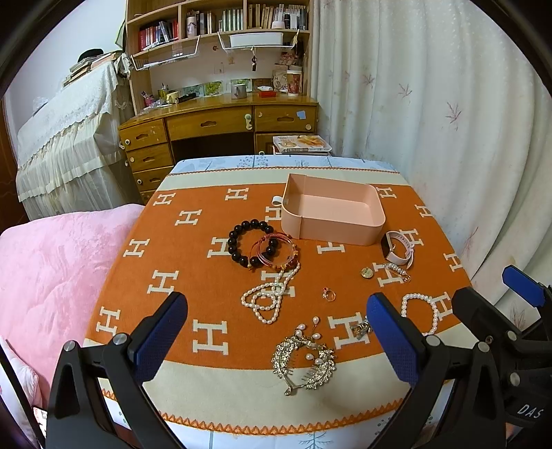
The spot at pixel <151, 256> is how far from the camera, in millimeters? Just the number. 326
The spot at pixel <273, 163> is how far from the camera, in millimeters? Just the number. 552
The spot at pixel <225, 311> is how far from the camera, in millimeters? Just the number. 262
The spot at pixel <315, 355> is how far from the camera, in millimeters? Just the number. 219
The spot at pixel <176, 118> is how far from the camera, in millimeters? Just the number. 961
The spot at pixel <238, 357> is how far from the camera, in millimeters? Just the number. 219
